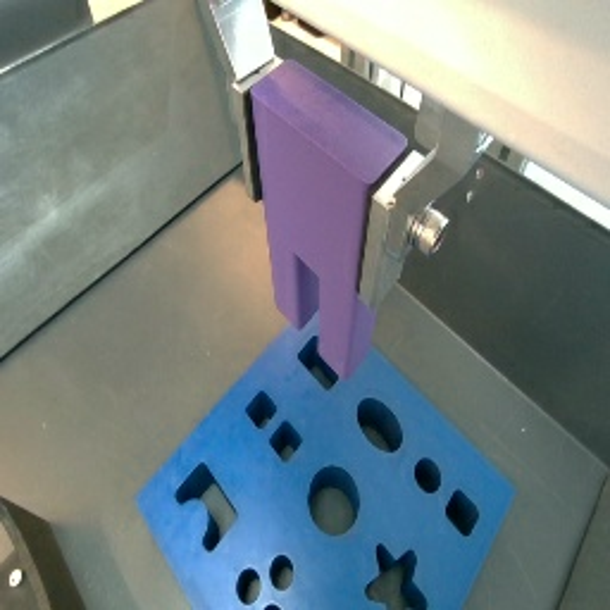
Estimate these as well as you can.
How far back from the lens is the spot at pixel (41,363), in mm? It's about 434 millimeters away.
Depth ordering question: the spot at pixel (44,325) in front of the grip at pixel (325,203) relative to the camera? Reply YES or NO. NO
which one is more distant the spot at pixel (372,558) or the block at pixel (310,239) I'd go with the spot at pixel (372,558).
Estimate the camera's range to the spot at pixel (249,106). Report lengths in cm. It's roughly 13.2 centimeters from the lens.
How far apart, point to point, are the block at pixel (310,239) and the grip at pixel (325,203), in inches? I get 0.7 inches.
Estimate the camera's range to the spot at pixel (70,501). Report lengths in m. Approximately 0.362 meters.
